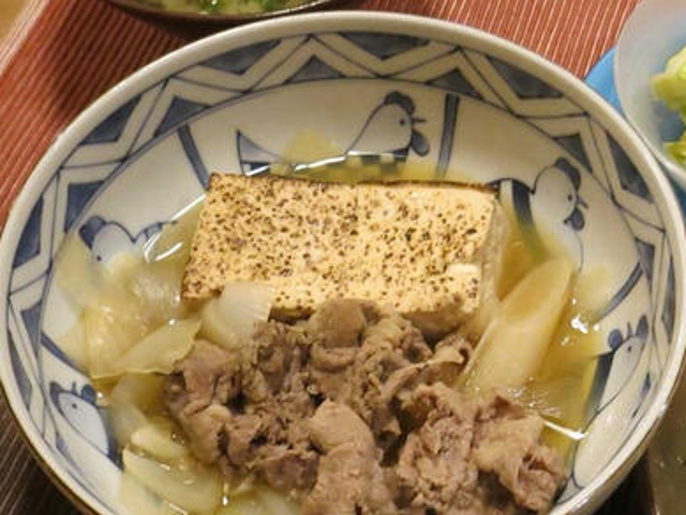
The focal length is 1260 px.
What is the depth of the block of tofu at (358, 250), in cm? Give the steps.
Opposite edges: (193, 232), (489, 260)
Real size ≈ 9.1 cm
Apparent size = sqrt((489 - 193)^2 + (260 - 232)^2) = 297 px
Distance = focal length * real size / apparent size = 1260 * 9.1 / 297 = 38.6 cm
